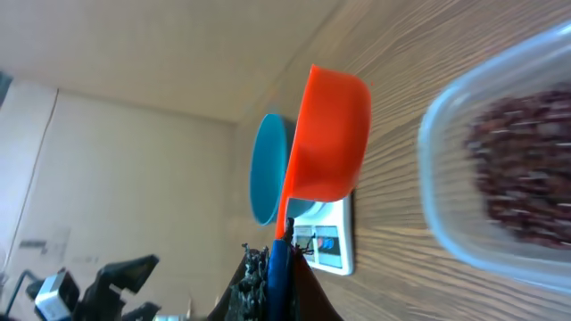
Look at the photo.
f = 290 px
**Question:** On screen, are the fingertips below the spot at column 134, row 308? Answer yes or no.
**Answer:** No.

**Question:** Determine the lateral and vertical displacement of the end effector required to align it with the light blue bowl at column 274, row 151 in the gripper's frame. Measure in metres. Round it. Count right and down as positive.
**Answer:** (-0.02, 0.12)

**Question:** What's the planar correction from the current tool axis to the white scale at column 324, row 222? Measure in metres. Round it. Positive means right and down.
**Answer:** (0.06, 0.18)

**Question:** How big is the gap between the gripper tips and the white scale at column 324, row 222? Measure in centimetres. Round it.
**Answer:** 32

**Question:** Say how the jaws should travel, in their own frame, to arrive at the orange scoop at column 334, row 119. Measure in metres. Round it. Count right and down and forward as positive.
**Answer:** (0.02, -0.04, 0.04)

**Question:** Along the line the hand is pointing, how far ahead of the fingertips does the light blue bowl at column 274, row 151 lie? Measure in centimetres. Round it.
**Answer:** 39

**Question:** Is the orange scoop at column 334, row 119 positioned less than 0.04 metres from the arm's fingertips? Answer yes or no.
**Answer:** No.

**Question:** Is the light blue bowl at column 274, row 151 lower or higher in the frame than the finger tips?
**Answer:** Higher.

